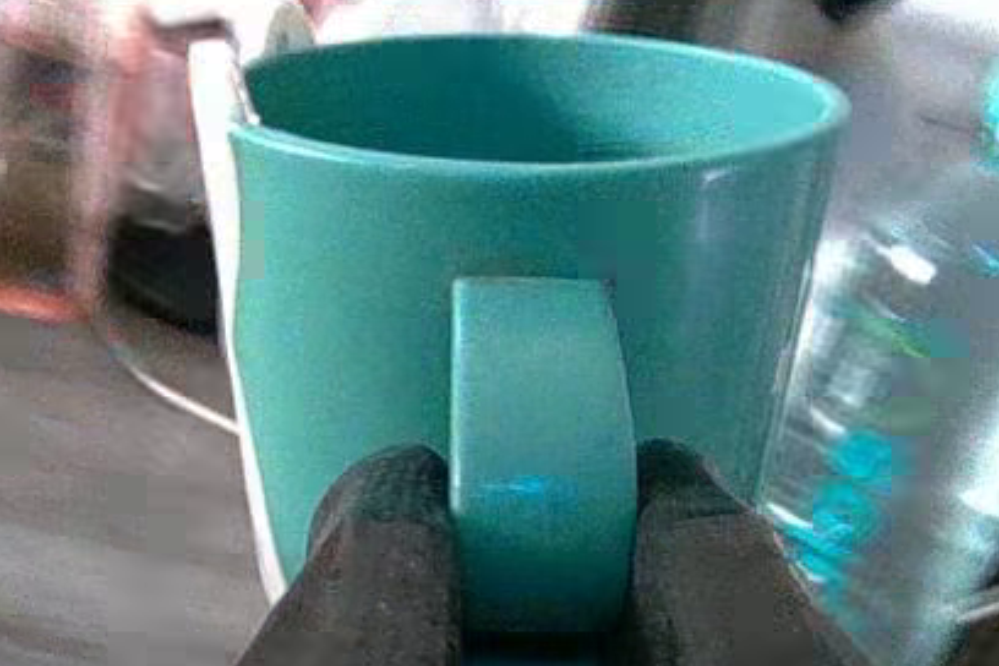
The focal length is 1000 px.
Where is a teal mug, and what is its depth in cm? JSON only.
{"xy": [515, 253], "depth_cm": 9.6}
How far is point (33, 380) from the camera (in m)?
0.47
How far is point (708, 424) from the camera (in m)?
0.12
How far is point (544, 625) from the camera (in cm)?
7.9
